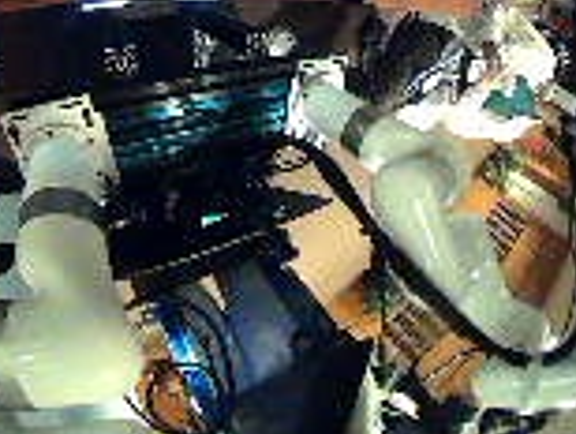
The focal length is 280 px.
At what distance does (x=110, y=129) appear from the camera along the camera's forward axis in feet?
1.110

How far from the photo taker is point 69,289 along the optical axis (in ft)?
0.593

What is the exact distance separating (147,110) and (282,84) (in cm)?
23.6

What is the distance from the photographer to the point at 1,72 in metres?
0.569

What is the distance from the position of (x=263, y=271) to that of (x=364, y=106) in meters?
0.719

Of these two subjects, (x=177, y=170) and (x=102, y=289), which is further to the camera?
(x=177, y=170)

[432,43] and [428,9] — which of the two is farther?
[432,43]

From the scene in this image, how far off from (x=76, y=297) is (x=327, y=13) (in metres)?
1.406

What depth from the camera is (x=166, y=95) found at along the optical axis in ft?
1.173

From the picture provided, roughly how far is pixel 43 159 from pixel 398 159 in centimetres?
43.0

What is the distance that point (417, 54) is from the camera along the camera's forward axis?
0.847 m

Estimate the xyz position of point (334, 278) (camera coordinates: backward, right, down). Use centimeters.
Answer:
(-406.7, 64.1, 86.4)

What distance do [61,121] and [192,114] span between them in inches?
7.66

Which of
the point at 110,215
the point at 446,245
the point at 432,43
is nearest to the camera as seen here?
the point at 446,245

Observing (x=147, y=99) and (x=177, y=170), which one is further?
(x=177, y=170)

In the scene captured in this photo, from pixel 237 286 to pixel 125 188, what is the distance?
2.086 feet

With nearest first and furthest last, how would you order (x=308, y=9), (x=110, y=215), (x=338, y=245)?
(x=110, y=215), (x=308, y=9), (x=338, y=245)

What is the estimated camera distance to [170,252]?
38.4cm

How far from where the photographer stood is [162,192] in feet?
1.571

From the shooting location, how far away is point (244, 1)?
0.863m

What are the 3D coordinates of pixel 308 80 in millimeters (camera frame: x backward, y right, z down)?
(-472, 43, -241)

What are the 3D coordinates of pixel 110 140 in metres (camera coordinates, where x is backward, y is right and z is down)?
(-0.351, -0.256, -0.096)

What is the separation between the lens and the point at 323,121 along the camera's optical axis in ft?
1.530
